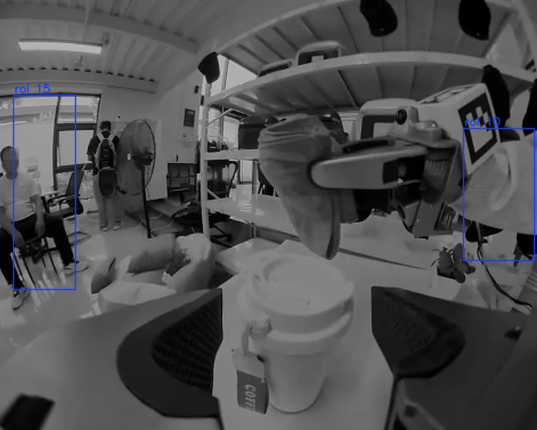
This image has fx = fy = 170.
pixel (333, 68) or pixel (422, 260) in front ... Pixel (422, 260)
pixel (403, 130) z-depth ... 0.135 metres
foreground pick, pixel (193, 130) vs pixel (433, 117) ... Pixel (433, 117)
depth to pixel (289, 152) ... 0.140 metres
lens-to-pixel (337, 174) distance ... 0.136 metres
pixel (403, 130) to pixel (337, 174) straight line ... 0.097 metres
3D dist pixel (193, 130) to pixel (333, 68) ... 4.499 metres
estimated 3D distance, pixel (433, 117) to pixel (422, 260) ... 0.642 metres
